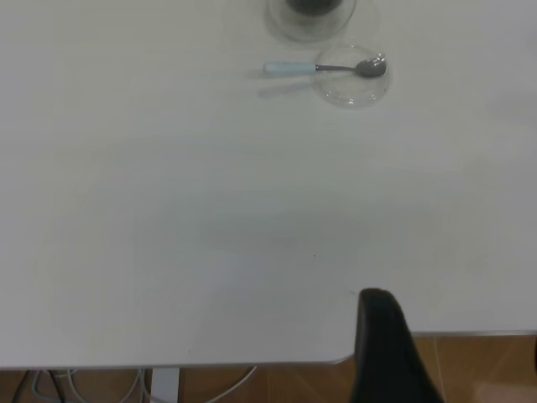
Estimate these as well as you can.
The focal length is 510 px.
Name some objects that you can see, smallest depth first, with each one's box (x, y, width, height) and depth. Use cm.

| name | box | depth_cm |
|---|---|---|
| clear glass bowl | [311, 37, 78, 71] | 57.0 |
| spoon with blue handle | [263, 54, 124, 24] | 58.0 |
| clear glass bowl | [268, 0, 89, 42] | 58.6 |

